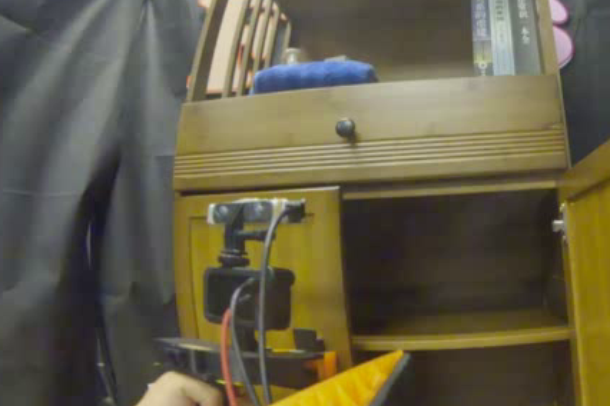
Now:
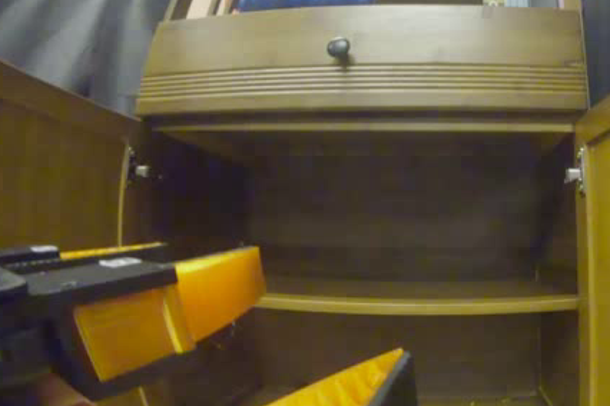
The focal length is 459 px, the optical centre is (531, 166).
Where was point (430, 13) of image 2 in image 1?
[422, 88]
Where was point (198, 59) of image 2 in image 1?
[222, 139]
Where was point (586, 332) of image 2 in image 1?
[576, 358]
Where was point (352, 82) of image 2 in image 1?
[360, 157]
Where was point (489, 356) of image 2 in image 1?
[507, 377]
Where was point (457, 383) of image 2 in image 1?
[478, 402]
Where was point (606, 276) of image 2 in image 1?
[588, 311]
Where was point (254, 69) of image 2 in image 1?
[273, 148]
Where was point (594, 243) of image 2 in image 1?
[579, 284]
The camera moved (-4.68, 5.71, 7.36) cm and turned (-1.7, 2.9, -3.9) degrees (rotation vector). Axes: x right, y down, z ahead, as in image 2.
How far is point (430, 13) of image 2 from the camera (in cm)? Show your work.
Match in image 1: (422, 88)
Lens distortion: too large to triangulate
Estimated depth ≈ 49.7 cm
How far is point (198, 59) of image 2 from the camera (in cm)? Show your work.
Match in image 1: (222, 139)
Lens distortion: too large to triangulate
Estimated depth ≈ 41.8 cm
